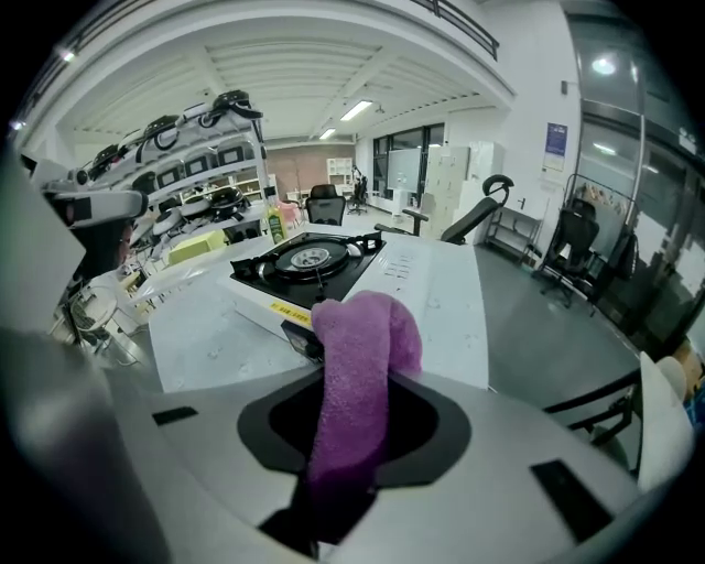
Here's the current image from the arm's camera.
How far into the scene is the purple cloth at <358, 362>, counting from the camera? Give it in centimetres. 7.9
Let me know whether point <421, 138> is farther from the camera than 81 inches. yes
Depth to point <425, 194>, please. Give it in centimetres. 289.0
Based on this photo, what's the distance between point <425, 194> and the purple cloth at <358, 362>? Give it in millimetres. 3589
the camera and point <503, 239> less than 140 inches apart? yes
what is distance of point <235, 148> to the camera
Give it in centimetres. 94.2
